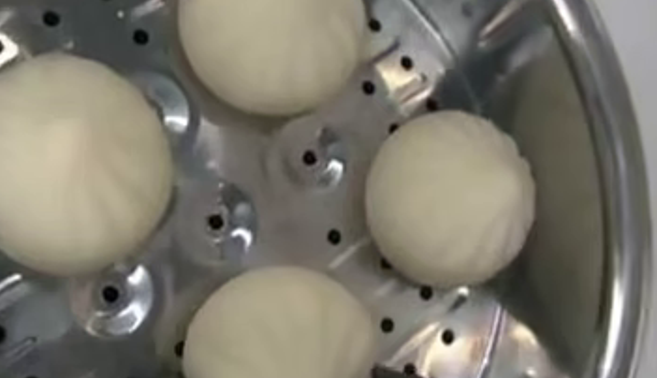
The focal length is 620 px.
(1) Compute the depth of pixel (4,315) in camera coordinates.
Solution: Pixel (4,315) sits about 214mm away.
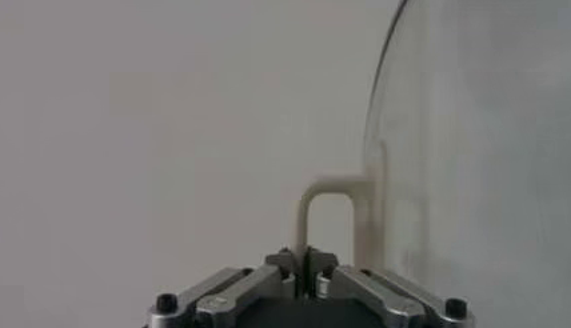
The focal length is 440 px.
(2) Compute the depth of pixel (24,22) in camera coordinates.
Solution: Pixel (24,22) sits about 543mm away.
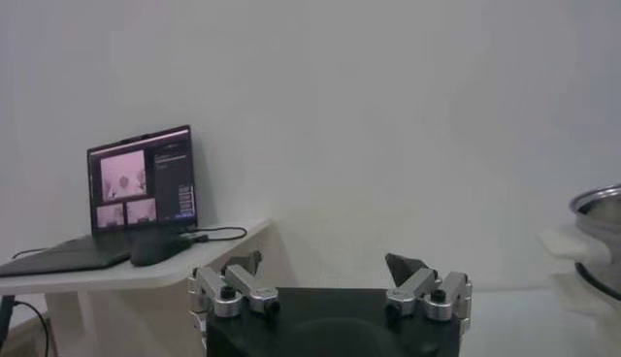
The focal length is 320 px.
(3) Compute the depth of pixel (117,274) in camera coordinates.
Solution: Pixel (117,274) sits about 509mm away.
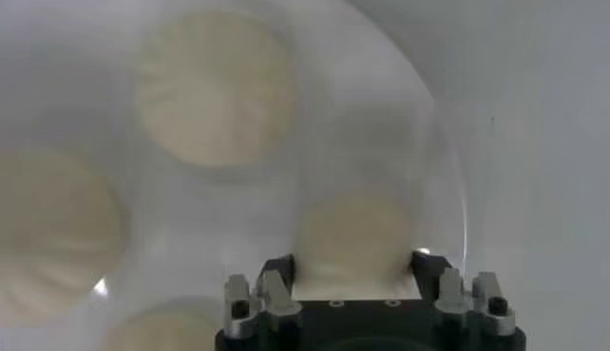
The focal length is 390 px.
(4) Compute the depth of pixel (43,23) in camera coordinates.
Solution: Pixel (43,23) sits about 193mm away.
